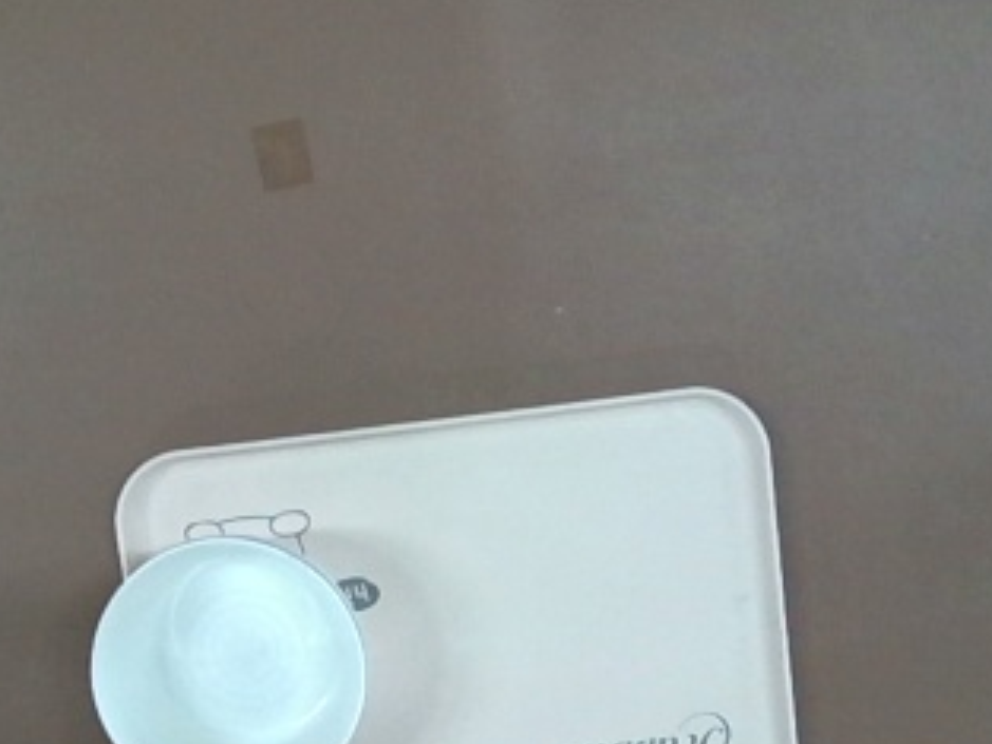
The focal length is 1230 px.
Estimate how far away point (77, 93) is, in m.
0.559
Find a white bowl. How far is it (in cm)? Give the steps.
Pixel: (226, 650)
Opposite edges: (90, 672), (362, 672)
Apparent size = 362 − 90 = 272 px
Physical size ≈ 11.8 cm
Distance = focal length × physical size / apparent size = 1230 × 11.8 / 272 = 53.4 cm
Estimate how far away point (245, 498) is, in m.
0.578
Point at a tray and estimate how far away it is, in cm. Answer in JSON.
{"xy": [559, 571], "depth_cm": 58.0}
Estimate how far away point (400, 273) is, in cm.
56.6
